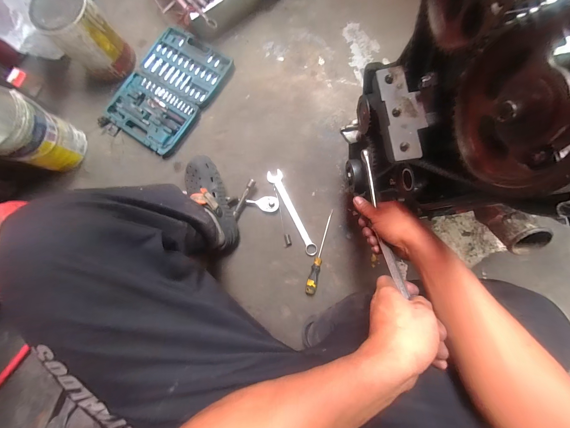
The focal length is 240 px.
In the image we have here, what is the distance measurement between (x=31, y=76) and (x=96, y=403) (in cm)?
119.6

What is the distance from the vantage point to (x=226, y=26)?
0.811 metres

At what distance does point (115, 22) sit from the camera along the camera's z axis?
35.10 inches

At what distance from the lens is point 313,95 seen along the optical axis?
789 millimetres

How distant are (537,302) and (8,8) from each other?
1.502 metres

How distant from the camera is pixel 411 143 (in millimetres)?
251

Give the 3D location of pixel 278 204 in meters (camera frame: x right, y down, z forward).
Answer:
(-0.019, -0.027, 0.733)

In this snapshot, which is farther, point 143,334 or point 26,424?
point 26,424

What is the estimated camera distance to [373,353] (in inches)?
9.07

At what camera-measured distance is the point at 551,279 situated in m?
0.661

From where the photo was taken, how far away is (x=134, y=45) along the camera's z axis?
88.1 centimetres

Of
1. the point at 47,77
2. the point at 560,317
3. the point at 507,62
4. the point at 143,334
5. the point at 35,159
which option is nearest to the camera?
the point at 507,62

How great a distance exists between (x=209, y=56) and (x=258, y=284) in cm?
76.9

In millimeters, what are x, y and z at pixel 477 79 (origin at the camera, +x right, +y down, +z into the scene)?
(157, -110, 197)

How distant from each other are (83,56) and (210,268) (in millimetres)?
753

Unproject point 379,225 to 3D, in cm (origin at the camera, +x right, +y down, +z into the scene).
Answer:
(14.3, 1.8, 36.5)

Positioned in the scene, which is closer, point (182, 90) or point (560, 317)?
point (560, 317)

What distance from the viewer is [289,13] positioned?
2.755ft

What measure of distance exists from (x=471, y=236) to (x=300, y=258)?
1.585 feet

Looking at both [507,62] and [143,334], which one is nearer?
[507,62]

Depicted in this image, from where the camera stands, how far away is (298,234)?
72.3 centimetres

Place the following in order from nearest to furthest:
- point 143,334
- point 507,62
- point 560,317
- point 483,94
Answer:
point 507,62 → point 483,94 → point 143,334 → point 560,317

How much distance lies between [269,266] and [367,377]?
513 millimetres
